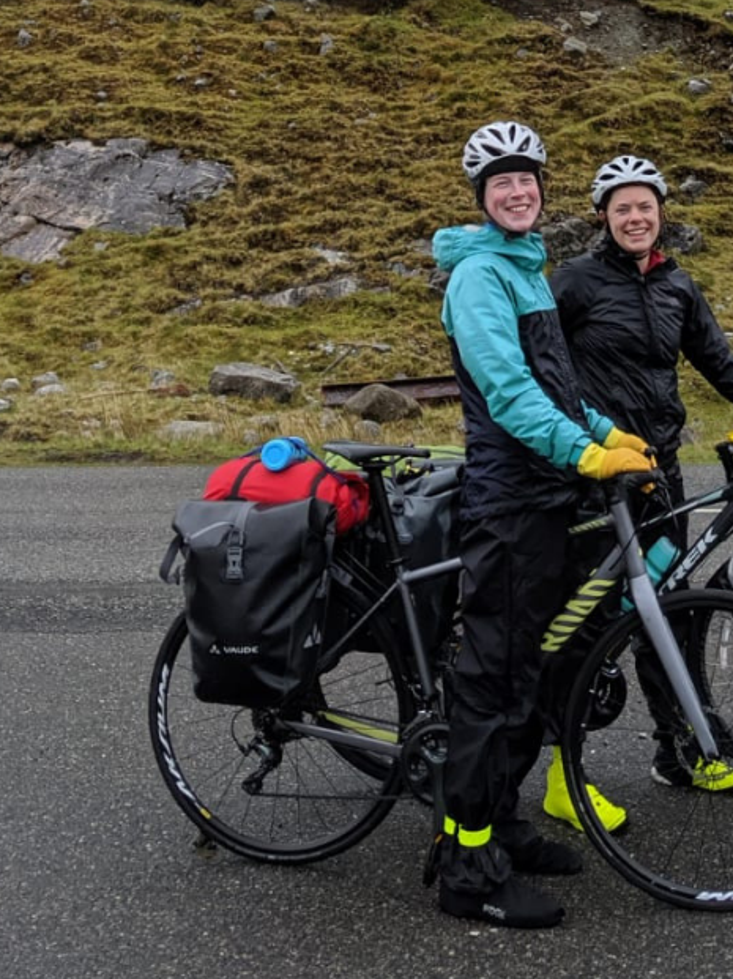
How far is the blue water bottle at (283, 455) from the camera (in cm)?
418.8
